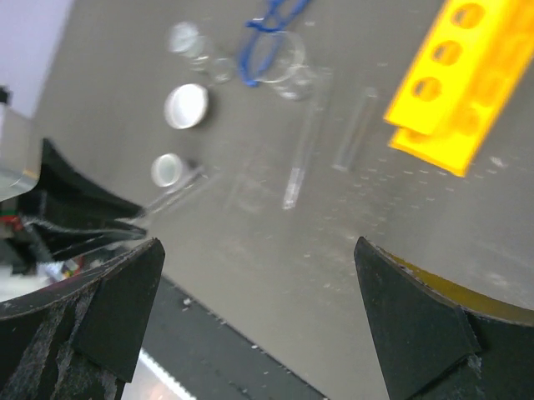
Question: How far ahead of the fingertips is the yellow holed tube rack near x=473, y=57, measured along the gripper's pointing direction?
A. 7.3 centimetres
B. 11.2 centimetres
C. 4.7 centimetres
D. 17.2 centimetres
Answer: D

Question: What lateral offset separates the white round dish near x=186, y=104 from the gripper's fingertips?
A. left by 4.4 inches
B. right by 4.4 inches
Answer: A

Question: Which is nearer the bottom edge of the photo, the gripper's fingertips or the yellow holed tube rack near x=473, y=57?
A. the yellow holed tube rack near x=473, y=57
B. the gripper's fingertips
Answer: B

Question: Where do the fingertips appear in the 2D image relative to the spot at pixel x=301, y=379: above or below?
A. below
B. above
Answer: B

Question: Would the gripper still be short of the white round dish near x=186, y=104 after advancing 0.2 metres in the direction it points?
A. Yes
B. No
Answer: A

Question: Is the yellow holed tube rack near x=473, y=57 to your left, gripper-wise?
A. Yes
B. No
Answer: B

